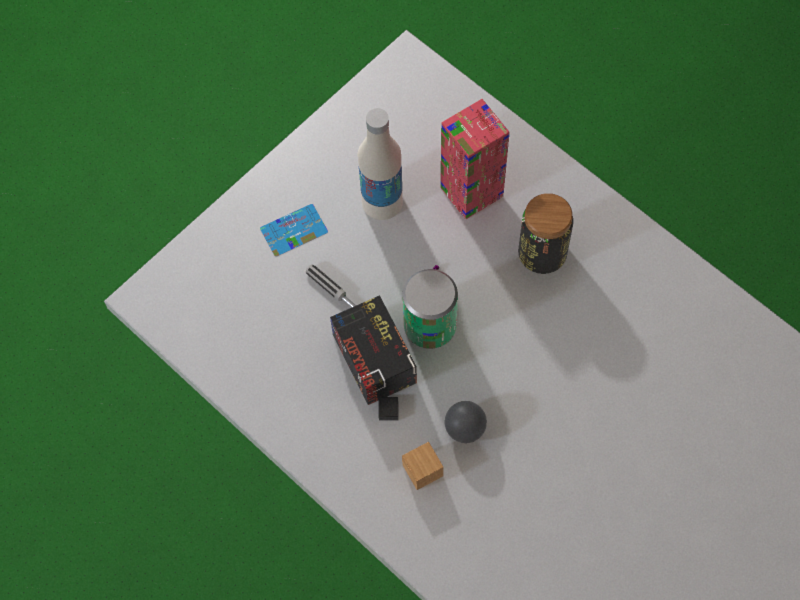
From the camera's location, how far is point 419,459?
190.0 cm

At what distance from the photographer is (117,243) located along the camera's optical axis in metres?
2.878

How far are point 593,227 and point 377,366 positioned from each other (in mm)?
396

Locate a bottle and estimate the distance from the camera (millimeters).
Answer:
(380, 168), 1963 millimeters

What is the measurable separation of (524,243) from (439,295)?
6.31 inches

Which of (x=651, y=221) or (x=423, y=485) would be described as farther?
(x=651, y=221)

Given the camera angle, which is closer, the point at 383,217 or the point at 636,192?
the point at 383,217

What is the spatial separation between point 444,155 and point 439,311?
0.789 feet

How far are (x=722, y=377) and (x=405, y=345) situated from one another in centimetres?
44.0

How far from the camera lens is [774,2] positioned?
10.138 ft

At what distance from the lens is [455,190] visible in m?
2.057

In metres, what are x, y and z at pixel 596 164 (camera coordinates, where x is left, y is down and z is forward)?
(-0.400, -0.276, 2.933)

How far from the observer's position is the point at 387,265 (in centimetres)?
206.4

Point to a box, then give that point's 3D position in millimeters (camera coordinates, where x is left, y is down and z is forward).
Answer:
[473, 158], at (-99, -190, 1940)

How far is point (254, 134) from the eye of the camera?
2.977 m

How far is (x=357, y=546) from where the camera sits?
8.570 ft

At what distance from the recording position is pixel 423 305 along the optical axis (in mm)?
1916

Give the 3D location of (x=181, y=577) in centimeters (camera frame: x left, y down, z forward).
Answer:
(39.3, 49.9, 259.4)
